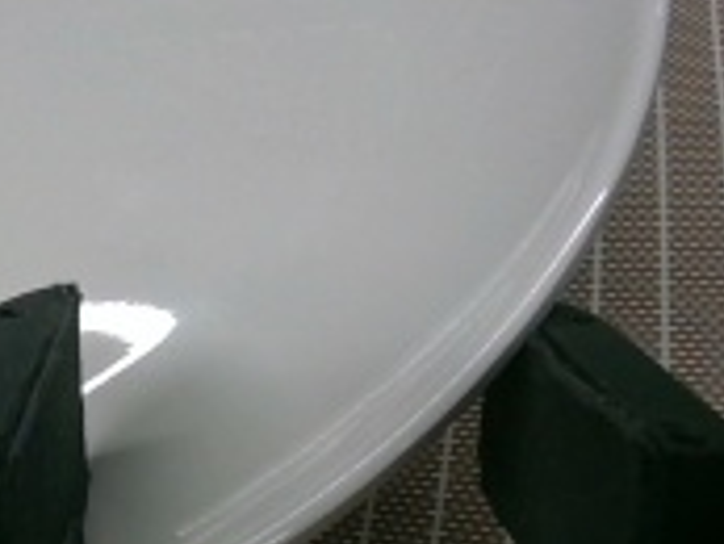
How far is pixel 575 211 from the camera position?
0.086 meters

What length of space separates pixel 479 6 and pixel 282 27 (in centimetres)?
3.4

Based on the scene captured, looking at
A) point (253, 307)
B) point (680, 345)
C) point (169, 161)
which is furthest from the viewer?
point (680, 345)

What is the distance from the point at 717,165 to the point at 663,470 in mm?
158

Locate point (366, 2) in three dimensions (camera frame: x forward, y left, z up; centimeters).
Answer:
(12.8, 0.0, 3.7)

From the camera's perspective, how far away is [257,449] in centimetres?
8.7

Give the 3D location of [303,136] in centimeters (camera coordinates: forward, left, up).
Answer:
(11.6, 0.8, 1.7)

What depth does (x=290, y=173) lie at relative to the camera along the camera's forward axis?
4.40 inches

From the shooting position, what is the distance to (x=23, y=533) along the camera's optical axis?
0.223 feet

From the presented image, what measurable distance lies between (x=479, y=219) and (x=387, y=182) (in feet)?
0.041

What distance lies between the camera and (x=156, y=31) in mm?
149

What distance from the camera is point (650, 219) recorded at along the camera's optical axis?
20.7 cm

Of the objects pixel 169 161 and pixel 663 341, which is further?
pixel 663 341

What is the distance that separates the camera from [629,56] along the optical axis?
94mm

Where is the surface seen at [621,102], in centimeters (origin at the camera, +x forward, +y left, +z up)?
(9.1, -2.4, 1.6)

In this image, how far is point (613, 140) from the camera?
0.292 feet

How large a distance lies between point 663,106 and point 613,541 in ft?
0.561

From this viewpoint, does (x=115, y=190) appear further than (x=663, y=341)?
No

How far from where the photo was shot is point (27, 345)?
0.079 meters

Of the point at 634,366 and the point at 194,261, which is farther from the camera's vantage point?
the point at 194,261

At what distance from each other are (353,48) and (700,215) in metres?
0.110

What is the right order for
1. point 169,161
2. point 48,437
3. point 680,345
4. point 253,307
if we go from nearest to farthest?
point 48,437 < point 253,307 < point 169,161 < point 680,345
